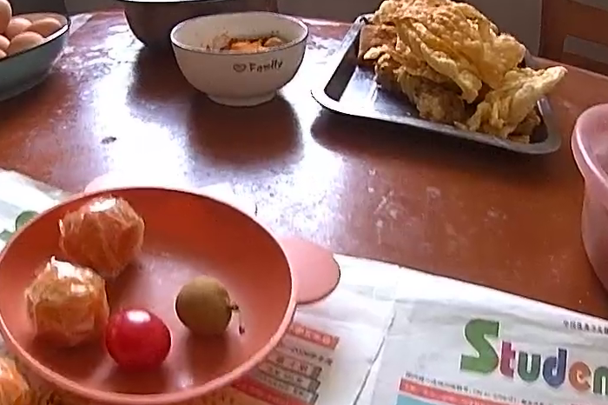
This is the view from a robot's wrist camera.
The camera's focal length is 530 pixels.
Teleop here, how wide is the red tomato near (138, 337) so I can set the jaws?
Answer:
The width across the red tomato near (138, 337) works out to 2.9 centimetres.
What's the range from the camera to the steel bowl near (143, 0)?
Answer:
The depth of the steel bowl near (143, 0) is 46.1 centimetres.
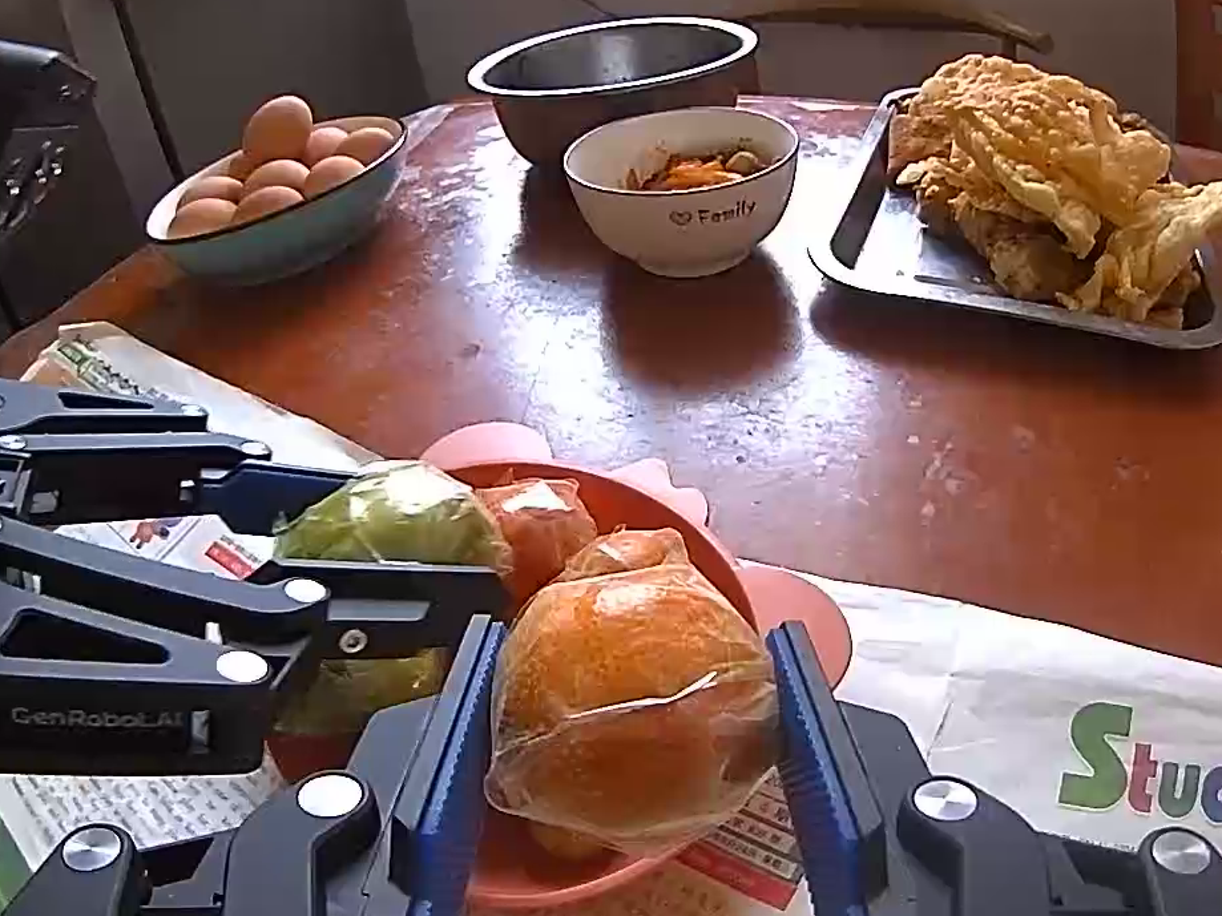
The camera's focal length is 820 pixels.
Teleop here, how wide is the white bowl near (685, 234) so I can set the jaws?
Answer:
The width across the white bowl near (685, 234) works out to 9.9 centimetres.
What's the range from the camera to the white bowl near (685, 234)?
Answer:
The depth of the white bowl near (685, 234) is 35.5 centimetres.
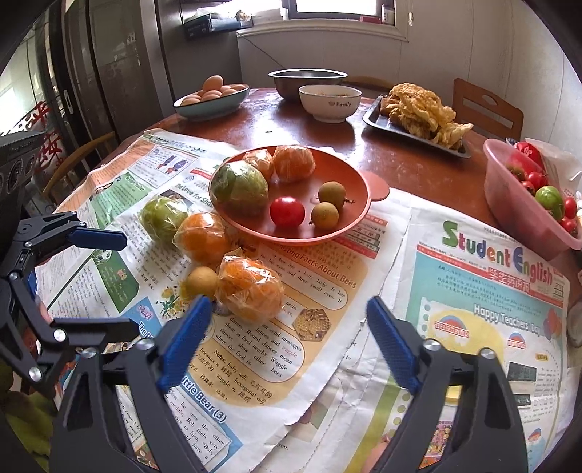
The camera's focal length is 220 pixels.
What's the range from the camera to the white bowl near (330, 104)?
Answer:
The depth of the white bowl near (330, 104) is 30.9 centimetres.
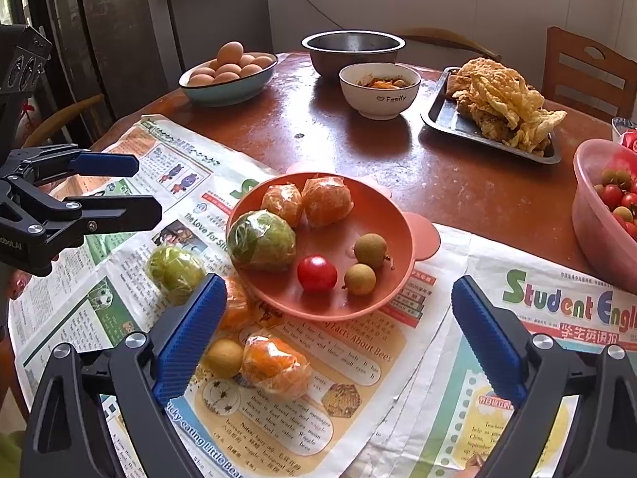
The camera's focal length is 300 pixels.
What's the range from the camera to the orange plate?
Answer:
The depth of the orange plate is 25.8 centimetres.
